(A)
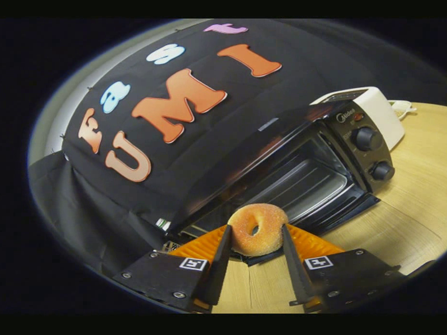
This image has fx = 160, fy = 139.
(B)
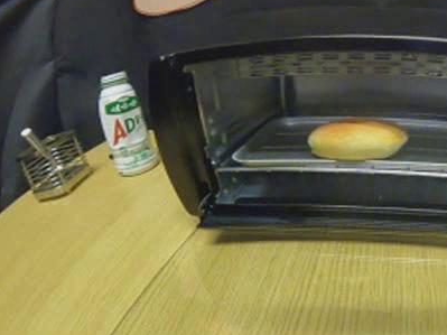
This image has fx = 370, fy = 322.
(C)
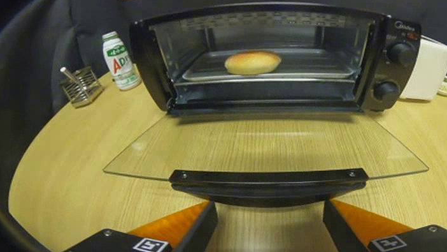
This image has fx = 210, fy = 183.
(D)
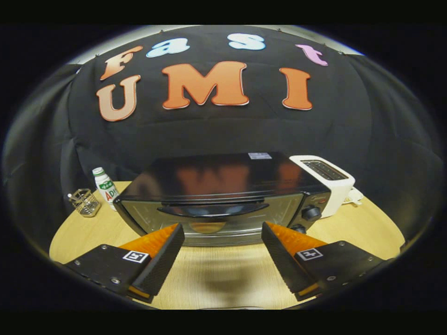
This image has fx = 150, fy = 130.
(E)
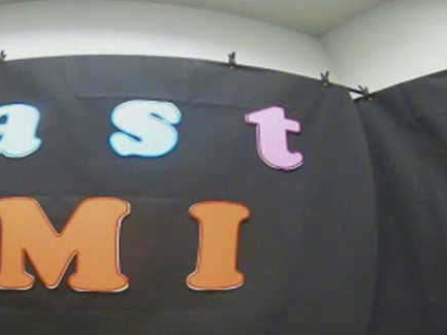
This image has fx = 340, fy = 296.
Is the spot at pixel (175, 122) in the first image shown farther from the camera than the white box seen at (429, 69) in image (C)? yes
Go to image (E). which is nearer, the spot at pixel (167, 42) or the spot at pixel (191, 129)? spot at pixel (191, 129)
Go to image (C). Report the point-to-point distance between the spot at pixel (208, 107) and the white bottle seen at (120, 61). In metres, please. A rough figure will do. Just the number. 0.31
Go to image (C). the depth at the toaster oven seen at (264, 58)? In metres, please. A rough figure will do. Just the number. 0.25
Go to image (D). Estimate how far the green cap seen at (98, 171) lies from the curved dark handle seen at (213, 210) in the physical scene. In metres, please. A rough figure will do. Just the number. 0.41
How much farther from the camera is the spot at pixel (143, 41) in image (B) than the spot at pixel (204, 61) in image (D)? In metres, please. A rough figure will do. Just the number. 0.37
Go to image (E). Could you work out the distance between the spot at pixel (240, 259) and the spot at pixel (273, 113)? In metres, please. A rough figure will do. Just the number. 0.55
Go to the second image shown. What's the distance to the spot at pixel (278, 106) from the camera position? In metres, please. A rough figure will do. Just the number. 0.42
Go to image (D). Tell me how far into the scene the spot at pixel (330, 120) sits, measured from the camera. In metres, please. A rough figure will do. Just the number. 0.64
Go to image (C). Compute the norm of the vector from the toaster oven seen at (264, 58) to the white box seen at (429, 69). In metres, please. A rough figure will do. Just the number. 0.30
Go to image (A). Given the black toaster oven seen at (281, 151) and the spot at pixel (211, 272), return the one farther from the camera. black toaster oven seen at (281, 151)
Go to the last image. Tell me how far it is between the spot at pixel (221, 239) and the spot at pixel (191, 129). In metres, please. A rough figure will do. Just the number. 0.38
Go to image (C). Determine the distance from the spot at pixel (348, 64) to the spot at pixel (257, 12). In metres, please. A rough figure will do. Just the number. 0.15
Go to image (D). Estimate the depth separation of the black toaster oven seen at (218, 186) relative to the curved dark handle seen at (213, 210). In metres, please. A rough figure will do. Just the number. 0.04
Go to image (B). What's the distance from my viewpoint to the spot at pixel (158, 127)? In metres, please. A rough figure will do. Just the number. 0.29
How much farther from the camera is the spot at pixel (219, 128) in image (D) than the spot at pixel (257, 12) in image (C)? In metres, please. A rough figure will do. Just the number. 0.48
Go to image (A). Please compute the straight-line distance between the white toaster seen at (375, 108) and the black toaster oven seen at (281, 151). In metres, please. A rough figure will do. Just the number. 0.22
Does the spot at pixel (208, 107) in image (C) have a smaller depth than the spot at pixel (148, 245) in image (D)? no
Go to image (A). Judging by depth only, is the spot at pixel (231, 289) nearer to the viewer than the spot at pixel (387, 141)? no
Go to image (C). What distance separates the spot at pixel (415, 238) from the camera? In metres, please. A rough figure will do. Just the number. 0.05
